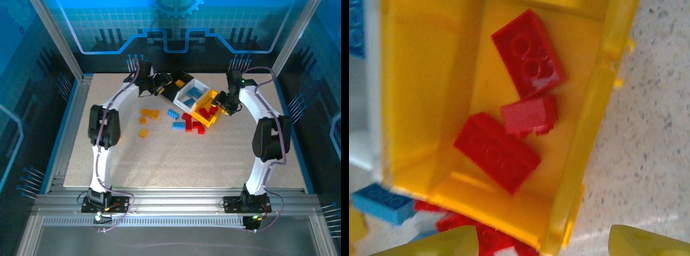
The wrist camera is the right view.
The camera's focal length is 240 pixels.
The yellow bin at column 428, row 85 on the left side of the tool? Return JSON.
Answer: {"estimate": true}
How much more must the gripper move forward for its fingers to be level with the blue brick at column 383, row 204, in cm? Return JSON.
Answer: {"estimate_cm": 12.7}
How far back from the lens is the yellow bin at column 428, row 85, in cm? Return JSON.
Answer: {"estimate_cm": 15.3}
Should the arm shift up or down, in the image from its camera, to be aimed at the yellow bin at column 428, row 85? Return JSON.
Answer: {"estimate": "up"}
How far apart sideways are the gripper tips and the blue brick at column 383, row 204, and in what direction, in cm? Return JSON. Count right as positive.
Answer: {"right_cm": -16.5}
